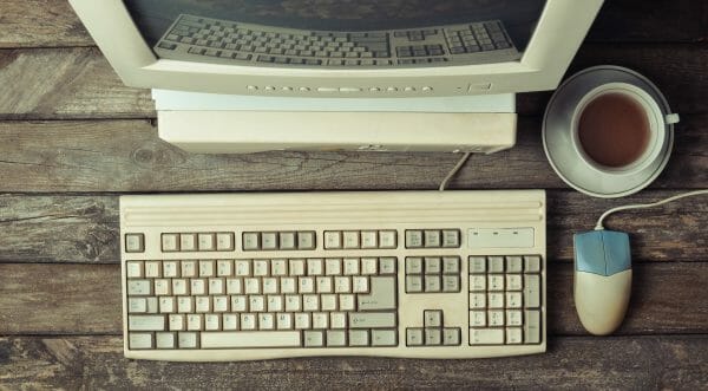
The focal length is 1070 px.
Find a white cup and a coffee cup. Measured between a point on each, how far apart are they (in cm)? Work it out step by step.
White cup: at (651, 119), depth ≈ 112.8 cm
Coffee cup: at (620, 129), depth ≈ 114.4 cm
Difference across the image ≈ 3.1 cm
Depth difference = 114.4 − 112.8 = 1.6 cm
Total distance = √(difference across the image² + depth difference²) = √(3.1² + 1.6²) = 3.5 cm
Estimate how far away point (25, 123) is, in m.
1.187
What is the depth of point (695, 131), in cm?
119.2
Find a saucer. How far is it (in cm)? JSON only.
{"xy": [564, 136], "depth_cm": 116.2}
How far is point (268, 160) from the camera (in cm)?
119.0
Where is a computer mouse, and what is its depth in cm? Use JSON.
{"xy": [602, 279], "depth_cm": 114.6}
